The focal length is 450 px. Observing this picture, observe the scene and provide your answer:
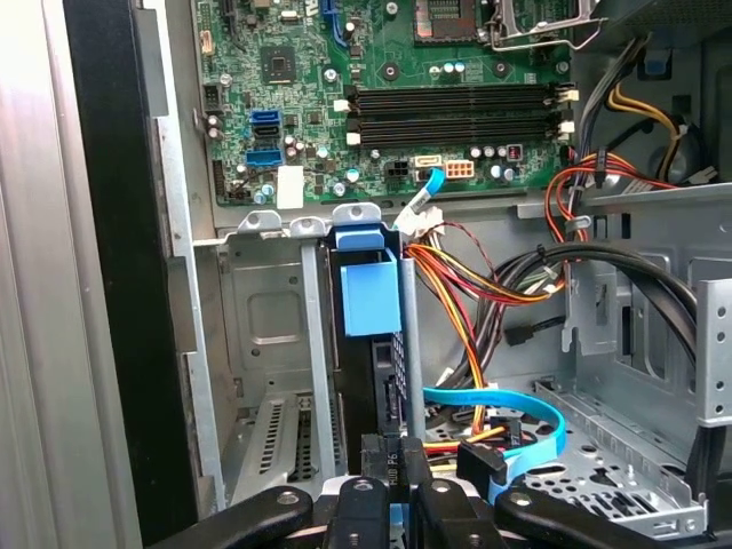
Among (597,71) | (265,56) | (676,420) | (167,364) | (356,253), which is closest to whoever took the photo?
(167,364)

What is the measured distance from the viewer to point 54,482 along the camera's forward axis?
31.4 cm

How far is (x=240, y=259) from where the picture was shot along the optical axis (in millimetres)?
308

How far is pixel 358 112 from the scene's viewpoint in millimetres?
285

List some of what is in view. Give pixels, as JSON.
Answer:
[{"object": "thin blue cable", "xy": [523, 406]}]

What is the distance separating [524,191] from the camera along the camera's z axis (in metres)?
0.320

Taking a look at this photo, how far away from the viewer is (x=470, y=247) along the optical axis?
0.323 metres

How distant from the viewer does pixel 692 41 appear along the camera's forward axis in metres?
0.311

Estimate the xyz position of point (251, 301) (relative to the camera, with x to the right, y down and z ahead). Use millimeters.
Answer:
(-79, 14, 312)

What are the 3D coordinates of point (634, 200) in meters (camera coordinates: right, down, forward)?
(0.150, -0.045, 0.251)

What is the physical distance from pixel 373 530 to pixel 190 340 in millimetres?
90

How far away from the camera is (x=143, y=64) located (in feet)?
0.446

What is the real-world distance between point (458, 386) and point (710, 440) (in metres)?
0.119

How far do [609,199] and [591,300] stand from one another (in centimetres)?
6.2

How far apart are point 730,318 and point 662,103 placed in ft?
0.715

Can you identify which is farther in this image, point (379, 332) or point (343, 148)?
point (343, 148)

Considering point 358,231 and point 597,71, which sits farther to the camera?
point 597,71

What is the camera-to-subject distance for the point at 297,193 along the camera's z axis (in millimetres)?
233
